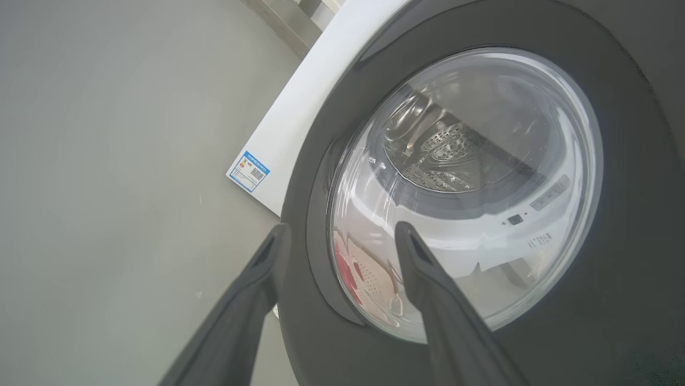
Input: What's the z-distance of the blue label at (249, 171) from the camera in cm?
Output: 61.4 cm.
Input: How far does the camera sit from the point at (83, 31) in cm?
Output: 55.1 cm.
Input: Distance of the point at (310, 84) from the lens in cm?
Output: 44.1 cm.
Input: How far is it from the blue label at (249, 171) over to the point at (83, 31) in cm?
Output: 49.0 cm.
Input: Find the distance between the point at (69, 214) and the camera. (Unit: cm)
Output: 43.9 cm.
